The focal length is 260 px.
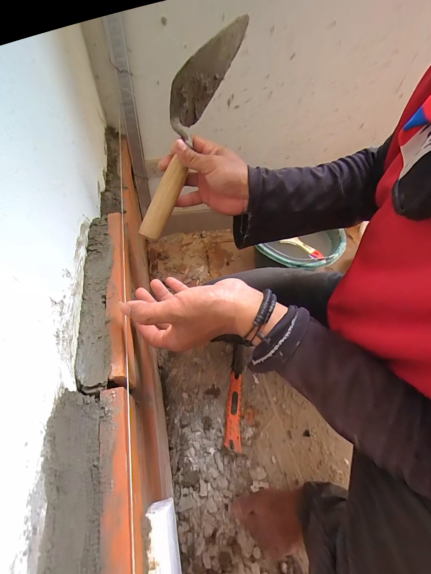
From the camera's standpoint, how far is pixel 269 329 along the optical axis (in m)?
0.238

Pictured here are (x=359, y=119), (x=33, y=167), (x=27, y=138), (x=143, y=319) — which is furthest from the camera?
(x=359, y=119)

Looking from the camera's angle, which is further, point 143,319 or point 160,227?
point 160,227

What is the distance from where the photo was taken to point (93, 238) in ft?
1.029

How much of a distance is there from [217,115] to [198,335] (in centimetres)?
56.4

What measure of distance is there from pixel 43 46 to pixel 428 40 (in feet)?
2.868

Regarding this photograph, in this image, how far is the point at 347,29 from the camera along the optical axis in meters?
0.563

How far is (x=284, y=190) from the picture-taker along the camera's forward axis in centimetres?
34.2

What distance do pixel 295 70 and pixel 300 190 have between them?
1.459ft

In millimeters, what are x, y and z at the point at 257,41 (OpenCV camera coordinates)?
(83, -480, 501)

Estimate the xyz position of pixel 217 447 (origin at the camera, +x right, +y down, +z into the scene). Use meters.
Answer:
(0.004, 0.341, 0.544)

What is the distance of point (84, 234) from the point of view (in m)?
0.306

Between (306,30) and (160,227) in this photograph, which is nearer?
(160,227)

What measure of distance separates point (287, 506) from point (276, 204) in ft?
1.643

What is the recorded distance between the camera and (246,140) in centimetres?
67.9

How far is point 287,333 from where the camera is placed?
0.237 meters

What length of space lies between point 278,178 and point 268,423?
53.1cm

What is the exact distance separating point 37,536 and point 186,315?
0.161m

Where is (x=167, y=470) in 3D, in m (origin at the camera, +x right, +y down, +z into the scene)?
(-0.089, 0.338, 0.470)

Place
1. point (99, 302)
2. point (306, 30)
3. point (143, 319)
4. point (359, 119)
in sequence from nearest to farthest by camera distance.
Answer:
point (143, 319), point (99, 302), point (306, 30), point (359, 119)

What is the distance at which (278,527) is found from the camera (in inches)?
17.01

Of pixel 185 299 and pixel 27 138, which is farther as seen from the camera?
pixel 27 138

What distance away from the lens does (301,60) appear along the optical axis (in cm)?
58.2
